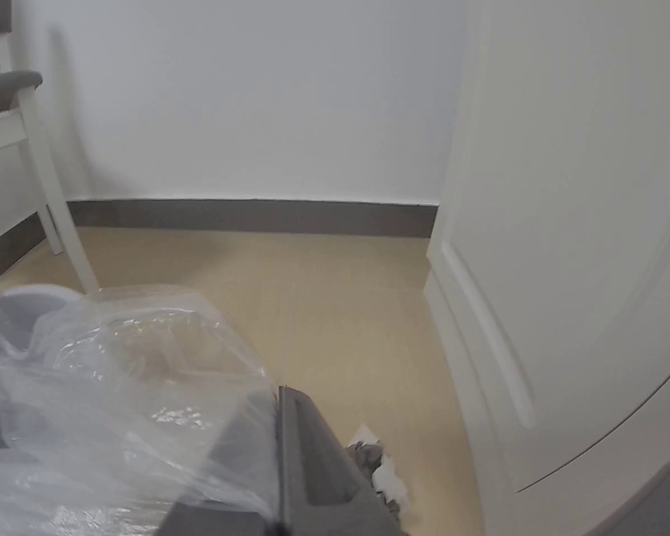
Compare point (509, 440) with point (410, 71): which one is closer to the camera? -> point (509, 440)
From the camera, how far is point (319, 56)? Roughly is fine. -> 0.49 m
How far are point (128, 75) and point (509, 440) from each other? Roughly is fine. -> 0.90 m
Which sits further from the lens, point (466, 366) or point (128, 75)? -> point (128, 75)
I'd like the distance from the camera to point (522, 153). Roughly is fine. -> 0.25 m
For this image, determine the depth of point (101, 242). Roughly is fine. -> 0.63 m
